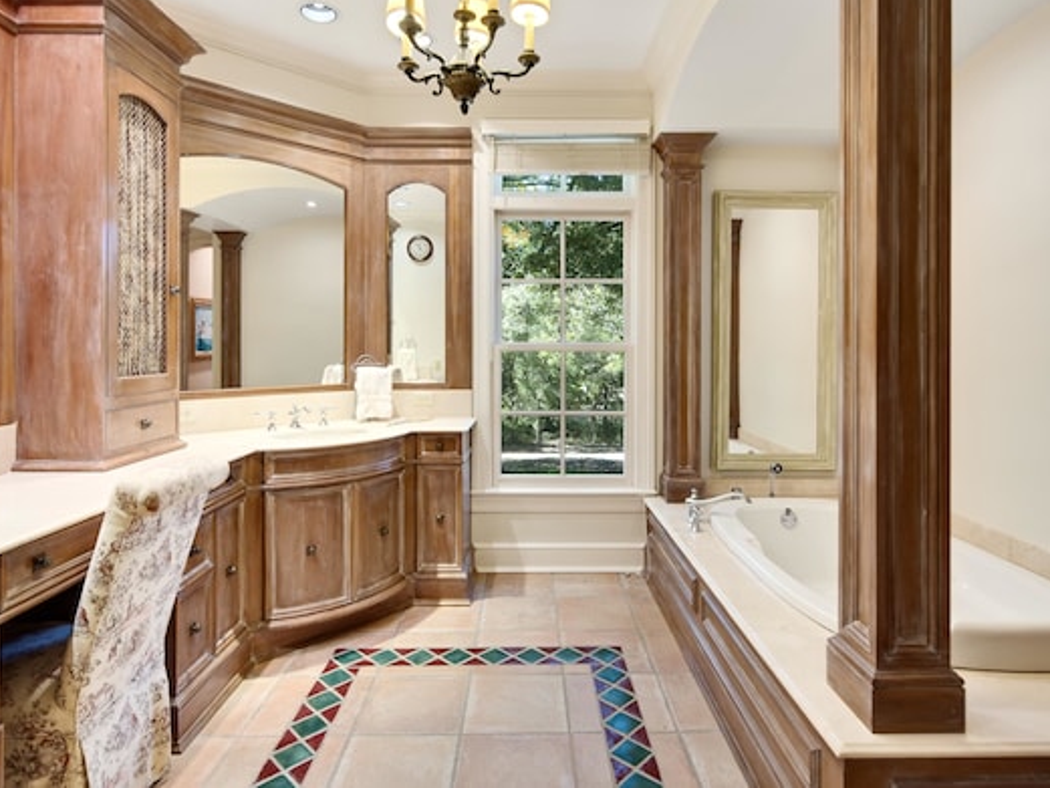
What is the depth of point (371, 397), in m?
3.449
